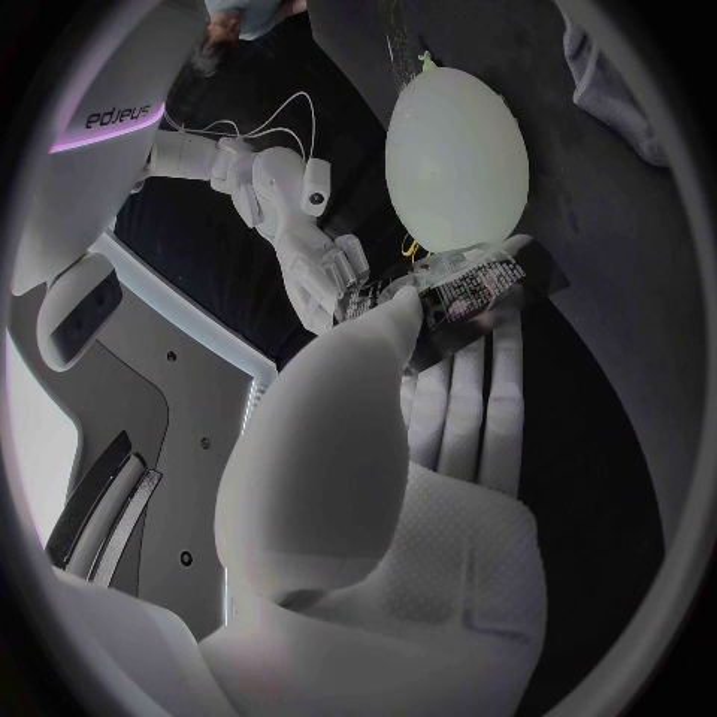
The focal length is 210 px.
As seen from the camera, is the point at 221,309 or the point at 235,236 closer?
the point at 235,236

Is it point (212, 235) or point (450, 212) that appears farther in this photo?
point (212, 235)

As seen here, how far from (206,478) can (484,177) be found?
5.314 ft

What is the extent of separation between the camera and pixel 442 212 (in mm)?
155

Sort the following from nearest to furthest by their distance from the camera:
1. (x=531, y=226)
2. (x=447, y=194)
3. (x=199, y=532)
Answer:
1. (x=447, y=194)
2. (x=531, y=226)
3. (x=199, y=532)

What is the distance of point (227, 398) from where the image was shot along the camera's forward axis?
1349mm

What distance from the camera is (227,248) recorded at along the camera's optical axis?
111.6 centimetres

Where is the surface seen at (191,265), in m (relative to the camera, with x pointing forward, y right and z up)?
(1.128, -1.252, 0.561)

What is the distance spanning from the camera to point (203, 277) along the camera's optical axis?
121.5cm

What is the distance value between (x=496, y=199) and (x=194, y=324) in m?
1.875

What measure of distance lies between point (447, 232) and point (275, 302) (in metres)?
1.502

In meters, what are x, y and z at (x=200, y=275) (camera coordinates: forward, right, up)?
(1.203, -1.215, 0.511)

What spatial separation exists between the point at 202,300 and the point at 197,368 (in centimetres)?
46.8

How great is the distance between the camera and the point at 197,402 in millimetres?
1152

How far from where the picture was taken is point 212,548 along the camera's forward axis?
0.859m

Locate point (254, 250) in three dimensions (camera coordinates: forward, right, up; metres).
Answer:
(1.166, -0.710, 0.583)

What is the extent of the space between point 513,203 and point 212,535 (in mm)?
1660

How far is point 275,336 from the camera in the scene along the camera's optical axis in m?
1.670

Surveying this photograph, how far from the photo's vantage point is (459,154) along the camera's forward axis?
4.85 inches

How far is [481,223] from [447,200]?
0.115ft

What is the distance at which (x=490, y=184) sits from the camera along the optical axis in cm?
12.7

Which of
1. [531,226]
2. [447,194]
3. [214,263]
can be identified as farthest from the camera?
[214,263]

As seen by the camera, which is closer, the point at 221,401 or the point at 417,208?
the point at 417,208
